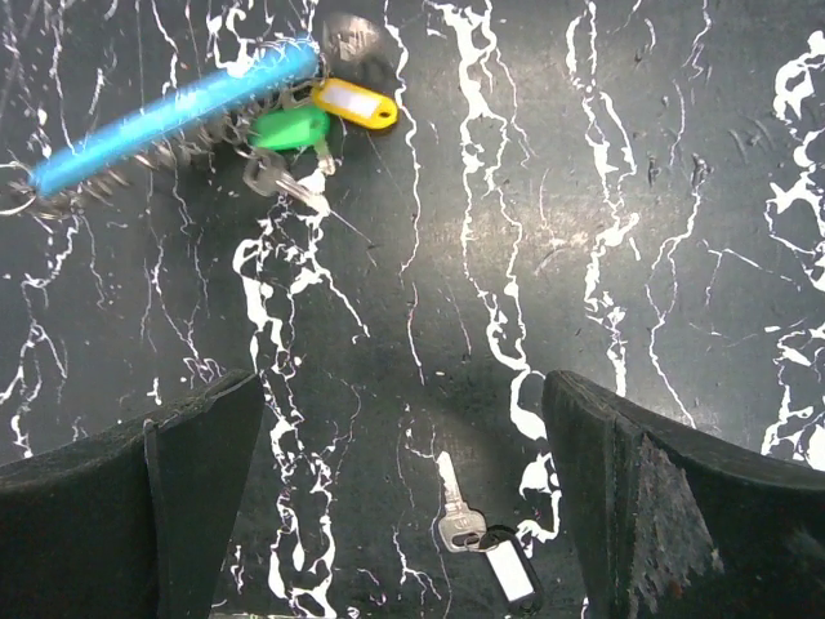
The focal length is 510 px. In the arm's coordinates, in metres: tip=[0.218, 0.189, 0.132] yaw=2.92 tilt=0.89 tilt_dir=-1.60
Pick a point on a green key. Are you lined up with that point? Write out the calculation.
Green key: pixel (297, 128)
Where the gripper would land if lowered straight down: (445, 343)
Error right in the picture ≈ -0.078 m
Error up in the picture ≈ 0.115 m
Picture right, in the arm's axes = (cos(yaw), sin(yaw)) = (cos(2.92), sin(2.92)) = (-0.976, 0.220)
Picture up, in the arm's axes = (-sin(yaw), cos(yaw)) = (-0.220, -0.976)
Move = error right * picture right + error up * picture up = -0.078 * (-0.976, 0.220) + 0.115 * (-0.220, -0.976) = (0.051, -0.129) m
Target = tip + move = (0.218, 0.189) + (0.051, -0.129) = (0.269, 0.060) m
Length of the move = sqrt(0.051^2 + (-0.129)^2) = 0.139 m
Lined up (within 0.02 m)? 0.139 >= 0.02, so no
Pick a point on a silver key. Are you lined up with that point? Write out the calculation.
Silver key: pixel (462, 528)
Where the gripper would land if lowered straight down: (445, 343)
Error right in the picture ≈ 0.009 m
Error up in the picture ≈ -0.097 m
Picture right, in the arm's axes = (cos(yaw), sin(yaw)) = (cos(2.92), sin(2.92)) = (-0.976, 0.220)
Picture up, in the arm's axes = (-sin(yaw), cos(yaw)) = (-0.220, -0.976)
Move = error right * picture right + error up * picture up = 0.009 * (-0.976, 0.220) + (-0.097) * (-0.220, -0.976) = (0.013, 0.097) m
Target = tip + move = (0.218, 0.189) + (0.013, 0.097) = (0.231, 0.286) m
Length of the move = sqrt(0.013^2 + 0.097^2) = 0.098 m
Lined up (within 0.02 m)? 0.098 >= 0.02, so no
